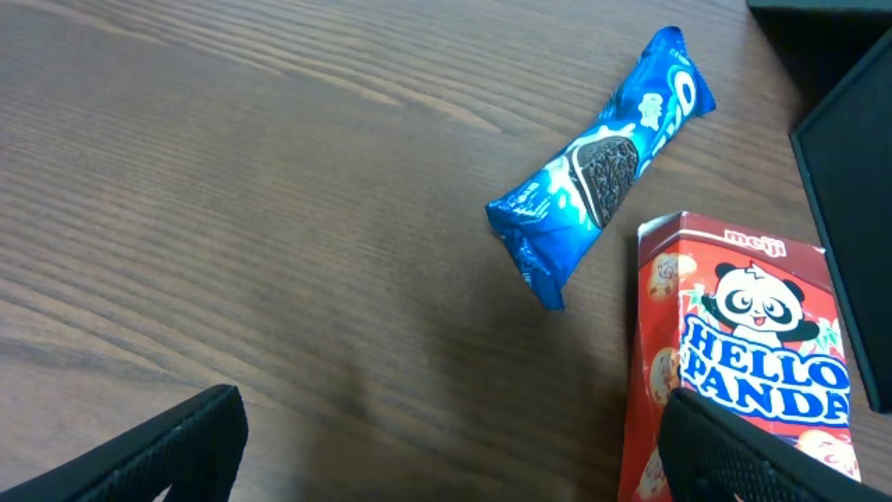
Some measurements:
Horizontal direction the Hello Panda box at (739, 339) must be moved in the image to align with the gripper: left.
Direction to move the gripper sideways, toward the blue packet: right.
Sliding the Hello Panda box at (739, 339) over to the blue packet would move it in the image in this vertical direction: up.
